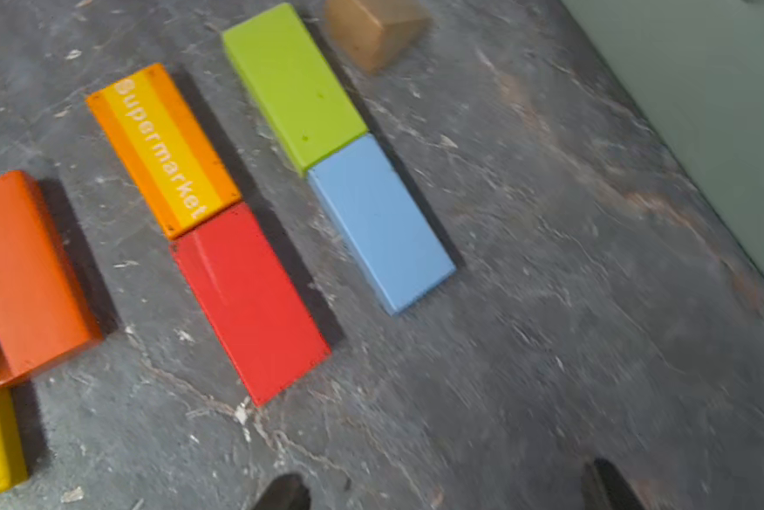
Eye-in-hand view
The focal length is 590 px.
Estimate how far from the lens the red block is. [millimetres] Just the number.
201
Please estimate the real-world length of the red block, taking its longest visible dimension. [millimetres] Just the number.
60
